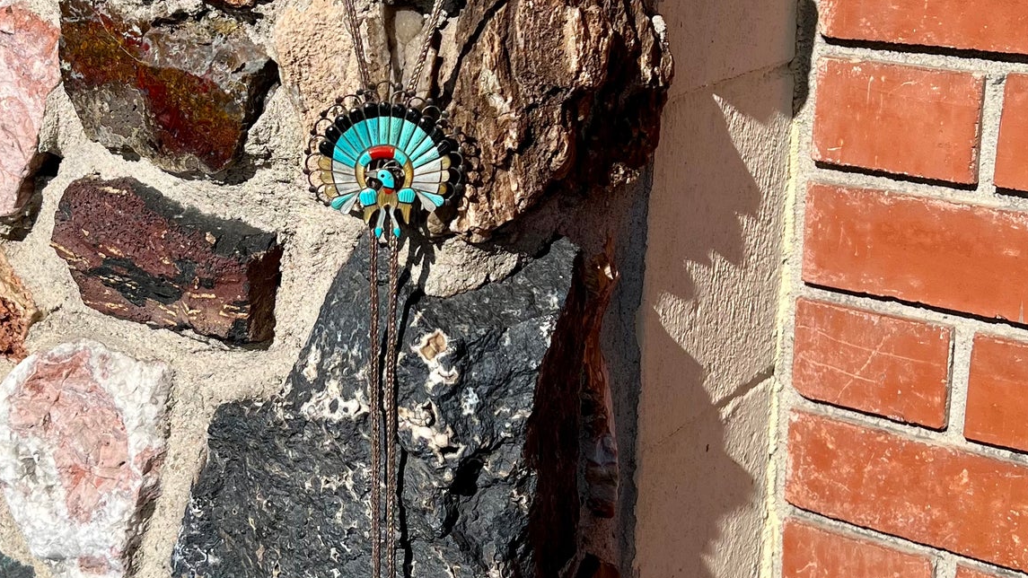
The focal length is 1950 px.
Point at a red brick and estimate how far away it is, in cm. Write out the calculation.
Position in the image: (899, 119)
Edge pixels: (817, 104), (978, 135)
Size in the image = √((978 − 817)² + (135 − 104)²) = 164 px
Real size ≈ 8.3 cm
Distance = focal length × real size ÷ size in the image = 1950 × 8.3 ÷ 164 = 98.7 cm
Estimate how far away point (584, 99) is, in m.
0.83
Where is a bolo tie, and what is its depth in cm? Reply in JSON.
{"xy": [382, 184], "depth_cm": 79.9}
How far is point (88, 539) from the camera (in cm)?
95.0
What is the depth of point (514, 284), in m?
0.83
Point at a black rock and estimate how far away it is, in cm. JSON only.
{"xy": [449, 484], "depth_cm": 81.5}
